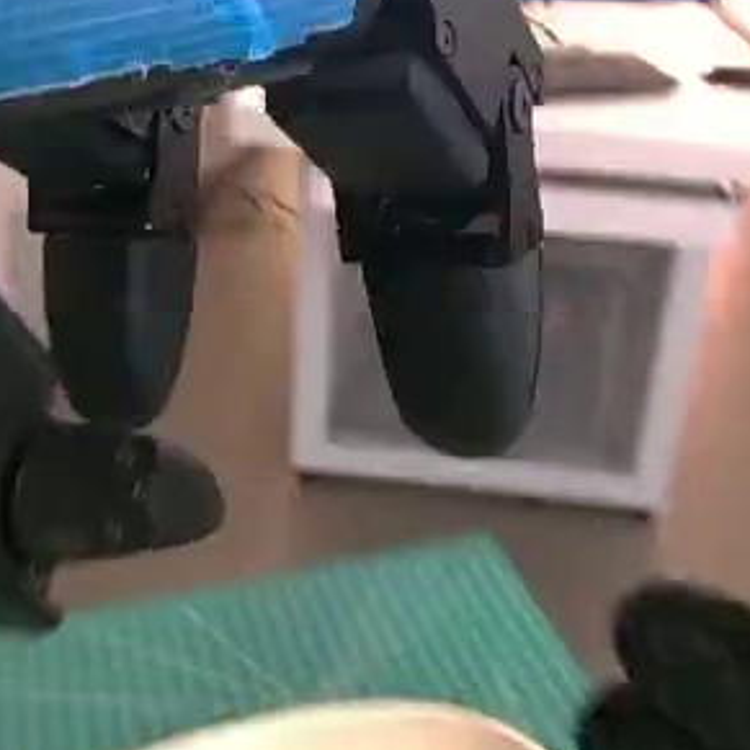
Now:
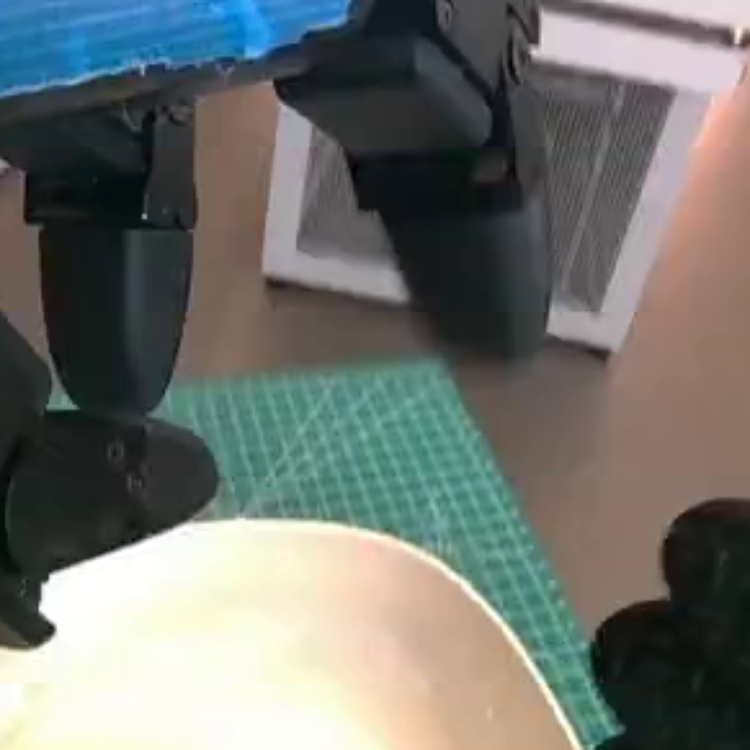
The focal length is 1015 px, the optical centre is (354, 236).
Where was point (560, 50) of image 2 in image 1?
[558, 218]
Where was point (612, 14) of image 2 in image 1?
[606, 182]
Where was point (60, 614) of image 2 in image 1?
out of view
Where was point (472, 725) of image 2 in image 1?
out of view
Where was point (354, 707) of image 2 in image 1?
out of view
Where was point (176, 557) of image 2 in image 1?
out of view
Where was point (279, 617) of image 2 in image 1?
out of view
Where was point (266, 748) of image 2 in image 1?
out of view
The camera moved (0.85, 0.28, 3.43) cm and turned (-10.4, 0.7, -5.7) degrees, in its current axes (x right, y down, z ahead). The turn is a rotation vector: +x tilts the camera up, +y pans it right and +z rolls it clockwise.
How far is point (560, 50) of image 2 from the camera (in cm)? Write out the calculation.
In image 1: (558, 218)
Lens distortion: small
Corrected for the turn = (558, 218) rotated by (10.4, -0.7, 5.7) degrees = (559, 52)
Shift in y = 52 - 50 = 2 px, too small to triangulate
Depth by eye: about 137.5 cm
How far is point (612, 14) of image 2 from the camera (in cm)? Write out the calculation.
In image 1: (606, 182)
Lens distortion: small
Corrected for the turn = (606, 182) rotated by (10.4, -0.7, 5.7) degrees = (612, 20)
Shift in y = 20 - 14 = 6 px, too small to triangulate
Depth by eye: about 134.7 cm
